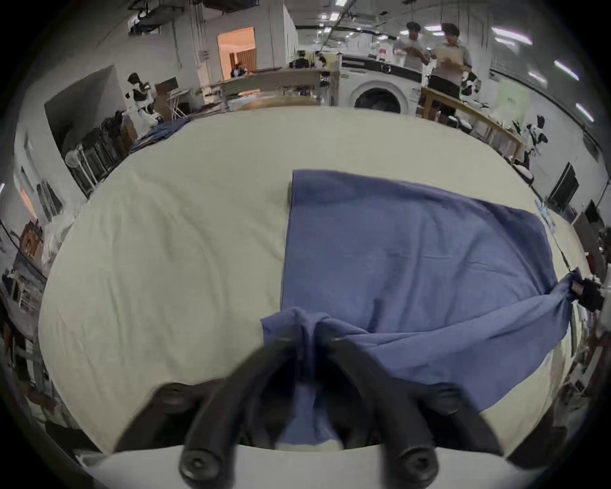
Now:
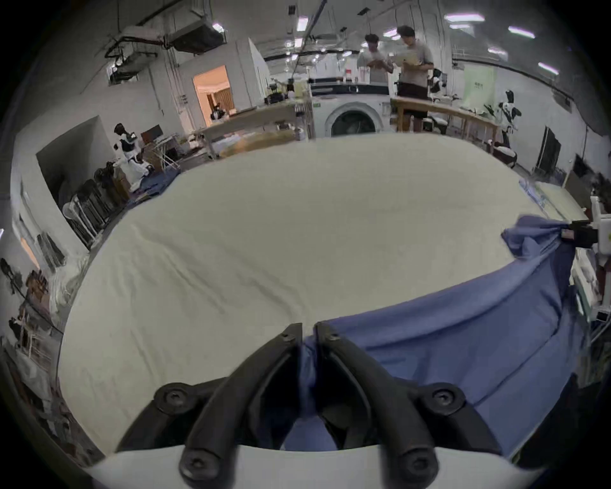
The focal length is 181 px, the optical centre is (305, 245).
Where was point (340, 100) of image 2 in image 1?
[370, 76]
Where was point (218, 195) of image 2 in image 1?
[226, 143]
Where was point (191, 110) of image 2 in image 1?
[211, 67]
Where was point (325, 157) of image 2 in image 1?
[346, 124]
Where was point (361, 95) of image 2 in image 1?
[393, 76]
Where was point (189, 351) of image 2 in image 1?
[165, 301]
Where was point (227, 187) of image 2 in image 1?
[237, 136]
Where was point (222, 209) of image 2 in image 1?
[228, 155]
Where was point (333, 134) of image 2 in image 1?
[357, 107]
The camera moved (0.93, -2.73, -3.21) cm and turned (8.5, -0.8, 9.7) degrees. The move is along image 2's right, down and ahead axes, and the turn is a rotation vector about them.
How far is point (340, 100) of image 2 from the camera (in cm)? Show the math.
Same point in image 1: (370, 76)
Lens distortion: too large to triangulate
Depth ≈ 95.6 cm
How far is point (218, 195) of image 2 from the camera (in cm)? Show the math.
Same point in image 1: (226, 143)
Lens distortion: too large to triangulate
Depth ≈ 47.5 cm
